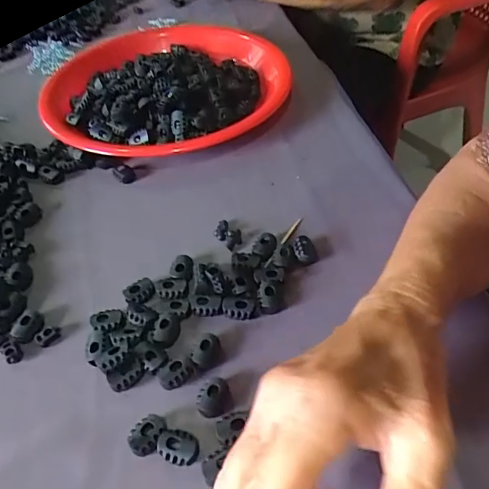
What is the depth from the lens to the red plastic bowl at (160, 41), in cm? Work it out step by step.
Opposite edges: (37, 109), (292, 72)
True size across the view ≈ 27.4 cm
Size in the image = √((292 − 37)² + (109 − 72)²) = 258 px
Focal length ≈ 470 px
Distance from the camera = focal length × true size / size in the image = 470 × 27.4 / 258 = 49.9 cm
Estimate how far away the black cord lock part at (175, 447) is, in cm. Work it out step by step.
Opposite edges: (156, 447), (199, 447)
True size across the view ≈ 2.3 cm
Size in the image = 199 − 156 = 43 px
Distance from the camera = focal length × true size / size in the image = 470 × 2.3 / 43 = 25.1 cm
